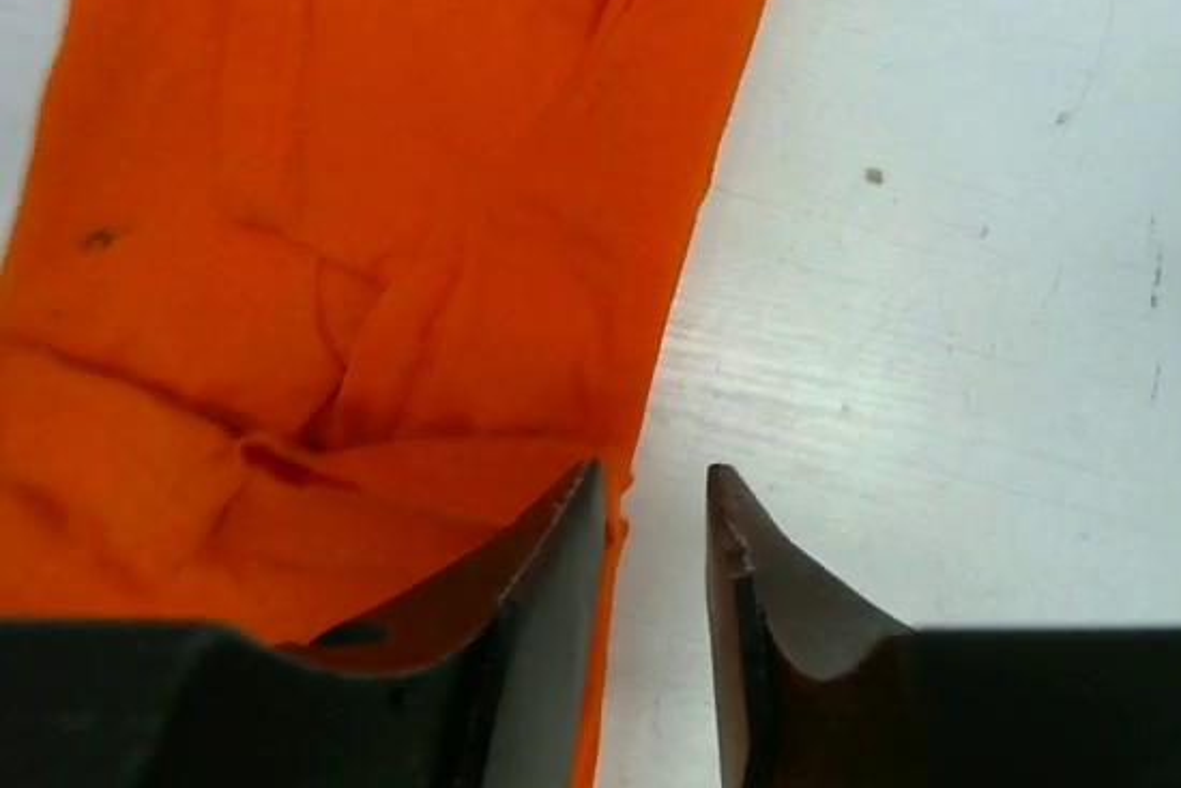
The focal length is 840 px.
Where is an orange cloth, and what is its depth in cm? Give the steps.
Location: (378, 125)
Endpoints: (19, 214), (653, 360)
Apparent size = √((653 − 19)² + (360 − 214)²) = 651 px
True size ≈ 20.0 cm
Depth = focal length × true size / apparent size = 840 × 20.0 / 651 = 25.8 cm
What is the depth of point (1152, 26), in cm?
30.3
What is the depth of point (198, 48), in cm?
25.7
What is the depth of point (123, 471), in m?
0.248
